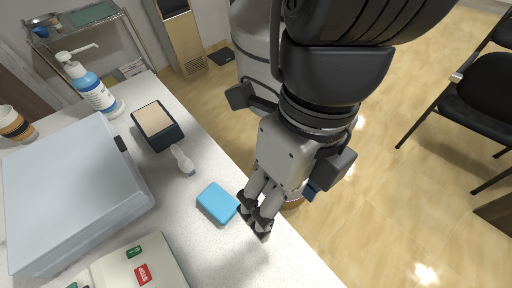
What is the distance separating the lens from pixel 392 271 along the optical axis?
46.66 inches

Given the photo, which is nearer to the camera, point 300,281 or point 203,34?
point 300,281

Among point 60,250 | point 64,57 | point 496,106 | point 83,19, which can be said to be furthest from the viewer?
point 83,19

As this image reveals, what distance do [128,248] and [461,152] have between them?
2.147 meters

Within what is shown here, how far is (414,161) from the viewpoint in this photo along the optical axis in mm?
1573

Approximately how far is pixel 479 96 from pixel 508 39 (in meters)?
1.115

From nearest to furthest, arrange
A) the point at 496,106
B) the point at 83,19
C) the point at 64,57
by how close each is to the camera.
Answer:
the point at 64,57, the point at 496,106, the point at 83,19

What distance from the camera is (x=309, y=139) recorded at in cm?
16.4

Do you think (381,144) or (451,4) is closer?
(451,4)

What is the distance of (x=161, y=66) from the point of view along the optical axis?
7.797 feet

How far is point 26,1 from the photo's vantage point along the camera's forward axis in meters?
1.494

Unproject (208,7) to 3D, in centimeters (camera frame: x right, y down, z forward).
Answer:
(-51.9, -149.1, 231.4)

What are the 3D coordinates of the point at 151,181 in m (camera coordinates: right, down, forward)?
(-0.292, 0.105, 0.592)

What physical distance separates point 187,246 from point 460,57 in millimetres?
3139

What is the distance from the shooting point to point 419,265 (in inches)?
46.95

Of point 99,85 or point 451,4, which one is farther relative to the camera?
point 99,85

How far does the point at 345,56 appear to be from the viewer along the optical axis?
0.130 m

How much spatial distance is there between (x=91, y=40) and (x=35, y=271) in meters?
2.095

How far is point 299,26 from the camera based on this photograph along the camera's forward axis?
0.115 m

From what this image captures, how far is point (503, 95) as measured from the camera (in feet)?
3.282

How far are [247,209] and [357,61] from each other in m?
0.179

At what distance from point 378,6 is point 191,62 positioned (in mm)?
2366

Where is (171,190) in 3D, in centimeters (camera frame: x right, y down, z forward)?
(-22.8, 12.5, 57.2)
